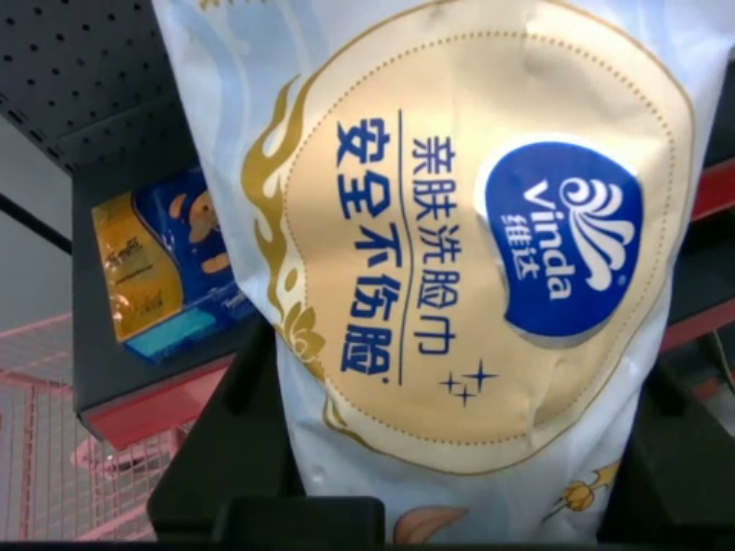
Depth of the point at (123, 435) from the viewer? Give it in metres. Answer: 0.423 metres
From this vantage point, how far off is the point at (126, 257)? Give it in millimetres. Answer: 412 millimetres
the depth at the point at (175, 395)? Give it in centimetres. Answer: 41.3 centimetres
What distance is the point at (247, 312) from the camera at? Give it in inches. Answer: 16.1 inches
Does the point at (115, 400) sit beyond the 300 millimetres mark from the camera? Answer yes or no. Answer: yes
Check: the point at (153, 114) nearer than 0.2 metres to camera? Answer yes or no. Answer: no
